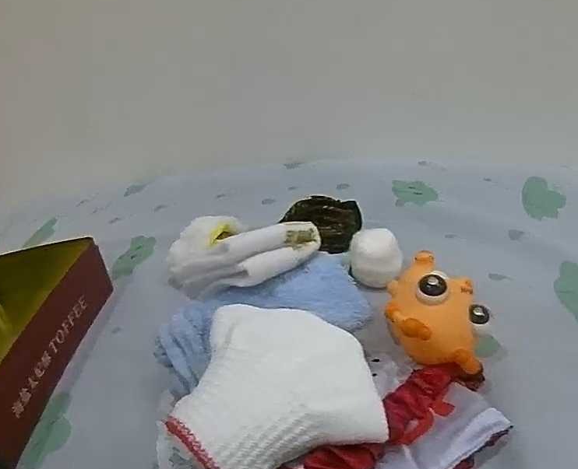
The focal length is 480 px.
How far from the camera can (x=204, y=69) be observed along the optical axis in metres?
0.527

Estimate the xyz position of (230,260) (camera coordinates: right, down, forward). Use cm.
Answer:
(-3.1, 1.3, 25.0)

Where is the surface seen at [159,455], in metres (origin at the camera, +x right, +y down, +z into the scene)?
(-0.075, 0.114, 0.236)

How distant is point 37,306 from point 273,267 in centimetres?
18.5

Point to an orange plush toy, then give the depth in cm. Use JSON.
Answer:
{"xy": [439, 316], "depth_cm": 22.6}

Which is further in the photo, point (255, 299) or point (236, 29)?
point (236, 29)

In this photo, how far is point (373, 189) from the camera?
474mm

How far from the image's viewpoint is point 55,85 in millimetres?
573

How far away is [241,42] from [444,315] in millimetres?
397

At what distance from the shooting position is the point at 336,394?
187 mm

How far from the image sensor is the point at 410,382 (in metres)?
0.228

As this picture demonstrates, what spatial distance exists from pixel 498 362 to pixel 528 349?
2.3 cm

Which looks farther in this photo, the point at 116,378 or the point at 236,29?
the point at 236,29

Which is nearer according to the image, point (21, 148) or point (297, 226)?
point (297, 226)

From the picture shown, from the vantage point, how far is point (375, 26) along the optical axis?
0.460 meters

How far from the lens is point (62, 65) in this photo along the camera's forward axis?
0.556m

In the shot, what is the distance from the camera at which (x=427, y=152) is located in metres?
0.509

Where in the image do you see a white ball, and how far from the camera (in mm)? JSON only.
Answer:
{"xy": [375, 251], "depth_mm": 327}

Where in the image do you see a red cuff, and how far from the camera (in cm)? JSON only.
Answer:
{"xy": [200, 453], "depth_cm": 17.1}

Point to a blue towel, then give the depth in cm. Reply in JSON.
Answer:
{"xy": [313, 293], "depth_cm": 25.6}

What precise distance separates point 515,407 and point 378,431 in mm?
95
